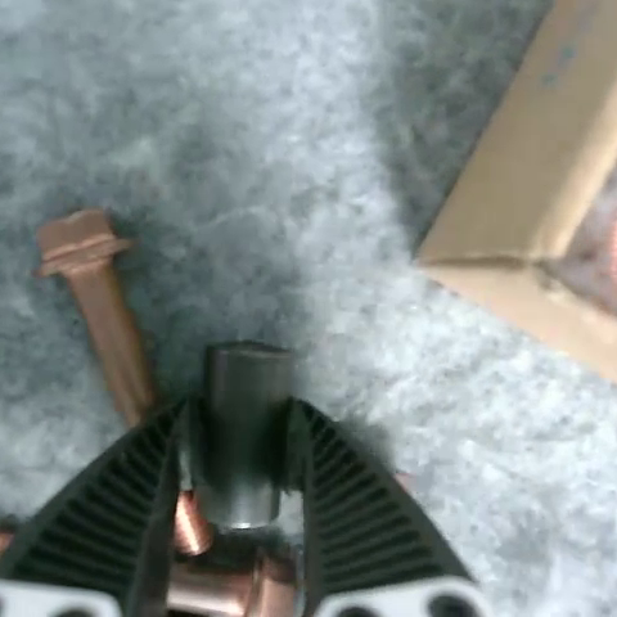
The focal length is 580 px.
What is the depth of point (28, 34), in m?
0.117
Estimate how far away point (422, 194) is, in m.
0.125
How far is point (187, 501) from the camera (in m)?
0.119
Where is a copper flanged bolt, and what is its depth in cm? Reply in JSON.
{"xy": [100, 323], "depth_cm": 11.5}
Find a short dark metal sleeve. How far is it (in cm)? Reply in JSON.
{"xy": [246, 387], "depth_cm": 11.0}
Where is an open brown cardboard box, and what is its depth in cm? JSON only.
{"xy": [522, 193], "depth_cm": 9.3}
